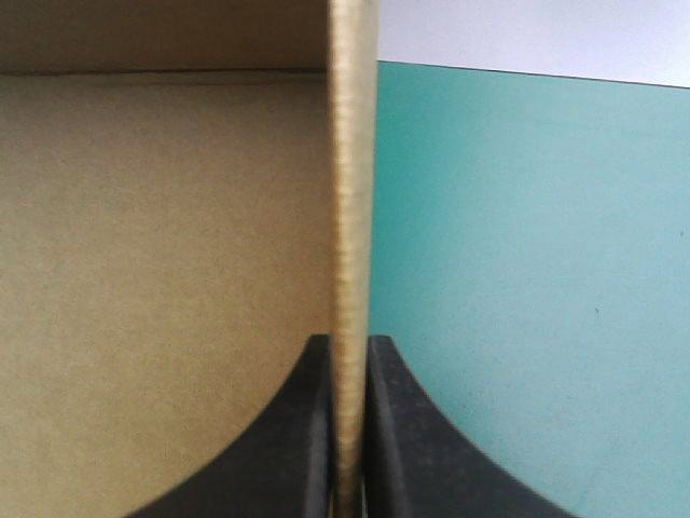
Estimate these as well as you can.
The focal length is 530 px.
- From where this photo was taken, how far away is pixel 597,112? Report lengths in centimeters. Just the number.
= 46.5
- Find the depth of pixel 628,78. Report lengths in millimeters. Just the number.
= 470
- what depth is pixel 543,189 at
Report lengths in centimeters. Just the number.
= 44.7
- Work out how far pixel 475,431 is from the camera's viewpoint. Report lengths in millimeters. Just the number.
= 375
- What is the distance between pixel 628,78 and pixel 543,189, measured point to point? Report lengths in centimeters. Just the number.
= 13.0
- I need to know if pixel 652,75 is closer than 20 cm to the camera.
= no
